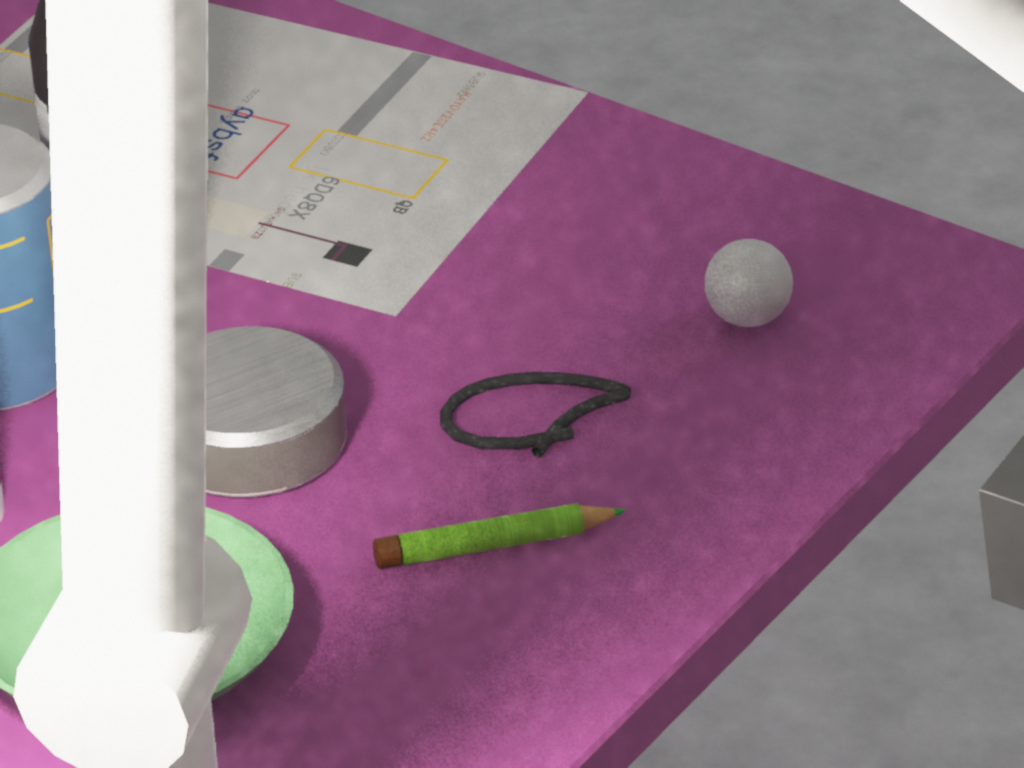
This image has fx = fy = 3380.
Euclidean distance the can at 270,411 to the marker at 488,534 = 0.4 ft
spatial distance pixel 71,132 to the ball at 748,282 = 1.8 ft
the ball at 748,282 camera distance = 4.9 ft
